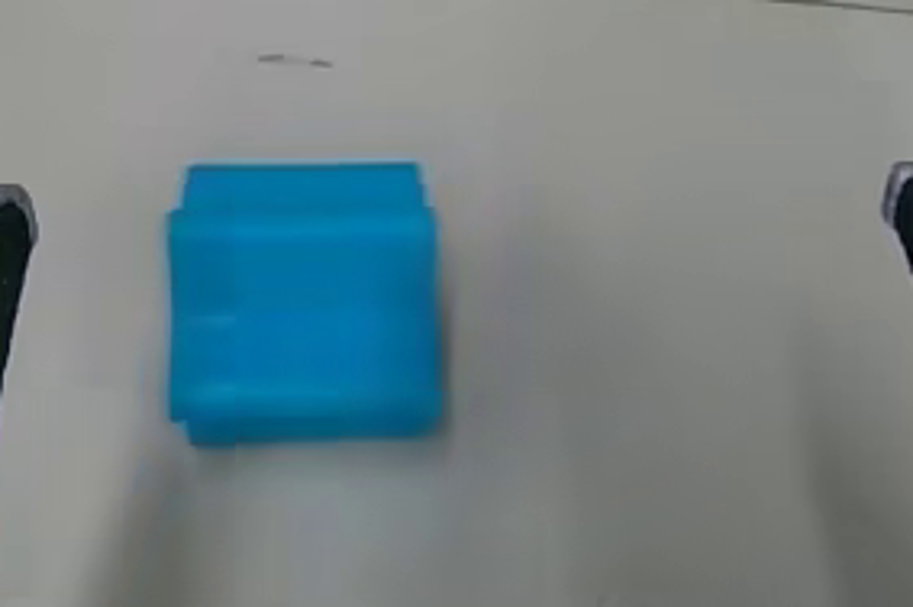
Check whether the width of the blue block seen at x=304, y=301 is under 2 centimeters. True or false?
False.
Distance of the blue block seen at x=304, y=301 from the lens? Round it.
The estimated depth of the blue block seen at x=304, y=301 from the camera is 15 centimeters.
